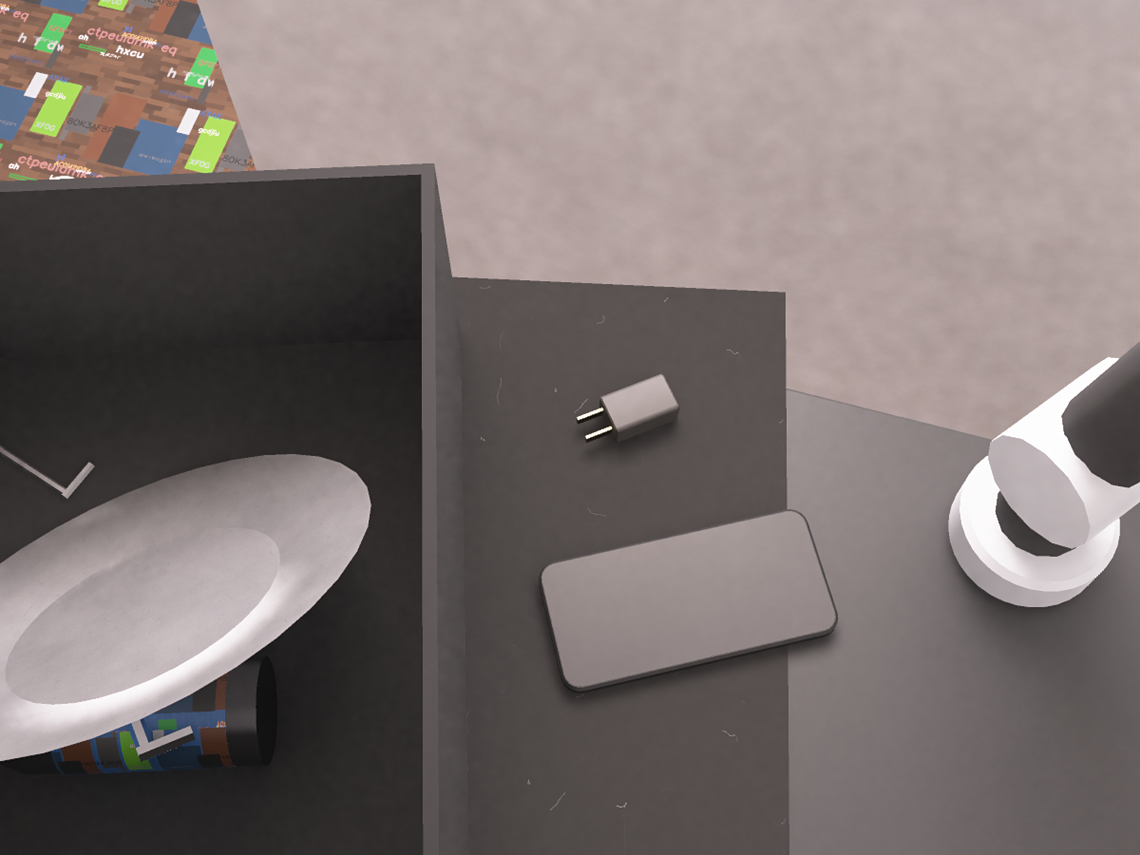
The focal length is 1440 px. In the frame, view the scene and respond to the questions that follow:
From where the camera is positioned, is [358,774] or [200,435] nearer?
[358,774]

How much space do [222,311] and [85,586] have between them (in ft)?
0.56

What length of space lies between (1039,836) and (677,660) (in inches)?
8.01

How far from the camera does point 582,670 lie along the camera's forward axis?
2.497 feet

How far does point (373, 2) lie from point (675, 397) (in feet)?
1.50

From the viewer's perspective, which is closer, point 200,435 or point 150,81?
point 200,435

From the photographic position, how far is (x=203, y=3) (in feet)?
3.82

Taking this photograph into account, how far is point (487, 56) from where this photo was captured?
3.679 feet

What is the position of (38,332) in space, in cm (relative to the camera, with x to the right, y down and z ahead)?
(-30.4, -5.5, 82.3)

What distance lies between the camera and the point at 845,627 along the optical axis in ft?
2.56

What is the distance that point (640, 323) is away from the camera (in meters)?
0.86

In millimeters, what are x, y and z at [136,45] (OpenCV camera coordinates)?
(-612, -540, 2029)

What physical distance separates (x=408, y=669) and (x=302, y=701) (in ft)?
0.19

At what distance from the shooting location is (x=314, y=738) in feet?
2.47

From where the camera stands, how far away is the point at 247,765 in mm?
719

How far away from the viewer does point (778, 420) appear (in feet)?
2.73

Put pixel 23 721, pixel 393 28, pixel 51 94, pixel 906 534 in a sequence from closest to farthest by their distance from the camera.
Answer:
pixel 23 721 → pixel 906 534 → pixel 393 28 → pixel 51 94
